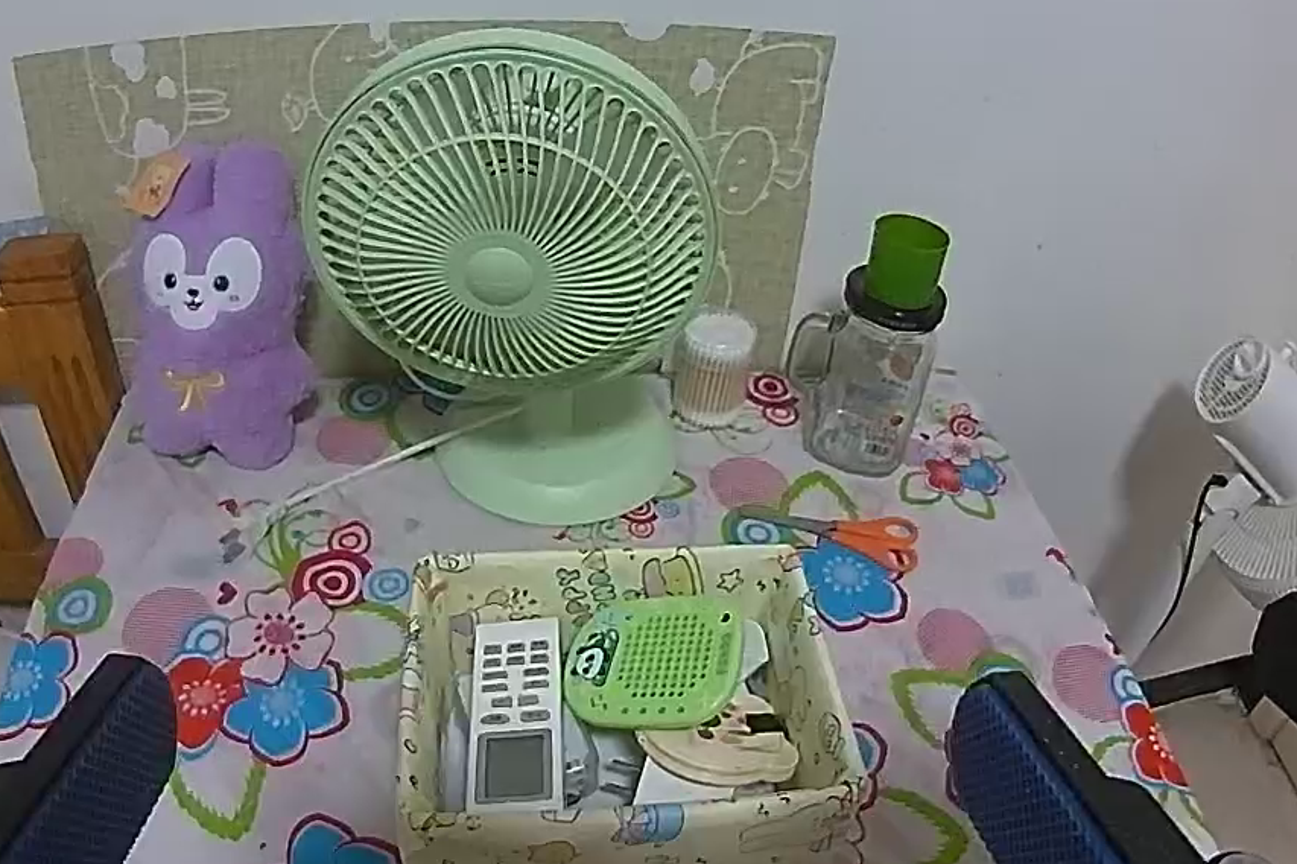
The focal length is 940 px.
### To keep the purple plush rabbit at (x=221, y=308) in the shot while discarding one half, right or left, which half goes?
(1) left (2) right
2

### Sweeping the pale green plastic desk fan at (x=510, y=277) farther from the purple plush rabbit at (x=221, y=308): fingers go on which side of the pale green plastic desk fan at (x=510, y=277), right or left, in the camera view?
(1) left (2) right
1

